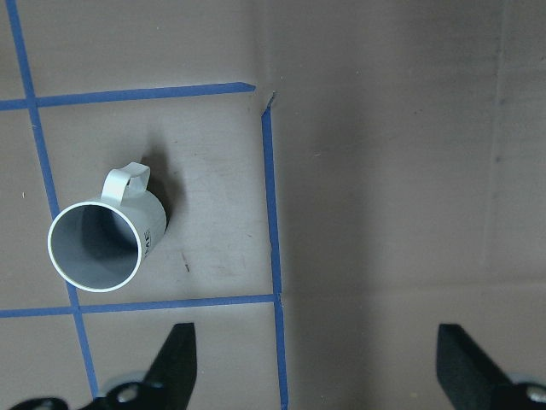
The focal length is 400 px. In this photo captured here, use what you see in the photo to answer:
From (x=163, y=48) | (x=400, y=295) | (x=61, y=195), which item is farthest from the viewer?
(x=400, y=295)

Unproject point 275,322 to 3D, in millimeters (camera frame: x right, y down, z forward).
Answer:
(-6, 141, 477)

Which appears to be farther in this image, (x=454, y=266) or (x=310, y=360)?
(x=310, y=360)

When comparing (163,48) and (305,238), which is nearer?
(163,48)

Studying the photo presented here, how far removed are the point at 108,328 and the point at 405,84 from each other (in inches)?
17.18

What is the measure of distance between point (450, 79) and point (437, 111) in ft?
0.109

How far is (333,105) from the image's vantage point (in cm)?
41.1

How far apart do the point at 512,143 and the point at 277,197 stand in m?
0.256

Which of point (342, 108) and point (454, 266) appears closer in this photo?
point (342, 108)

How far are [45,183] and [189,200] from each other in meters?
0.157

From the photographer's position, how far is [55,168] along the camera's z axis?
1.404ft

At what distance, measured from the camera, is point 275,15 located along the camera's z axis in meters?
0.387

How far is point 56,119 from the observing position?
0.413m

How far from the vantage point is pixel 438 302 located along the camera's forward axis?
47.1 centimetres

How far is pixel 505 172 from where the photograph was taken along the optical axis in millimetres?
429

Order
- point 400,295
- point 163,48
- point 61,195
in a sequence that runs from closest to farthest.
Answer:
1. point 163,48
2. point 61,195
3. point 400,295

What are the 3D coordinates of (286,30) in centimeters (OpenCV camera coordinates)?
(0.6, -17.1, 39.1)

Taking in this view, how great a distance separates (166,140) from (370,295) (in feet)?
0.950

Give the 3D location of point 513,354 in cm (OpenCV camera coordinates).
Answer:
(28.7, 18.5, 48.9)

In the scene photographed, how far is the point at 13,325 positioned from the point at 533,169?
2.051 feet

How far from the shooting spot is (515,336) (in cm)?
48.2

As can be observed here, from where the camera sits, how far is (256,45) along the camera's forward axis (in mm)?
394

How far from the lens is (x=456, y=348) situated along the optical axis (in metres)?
0.121
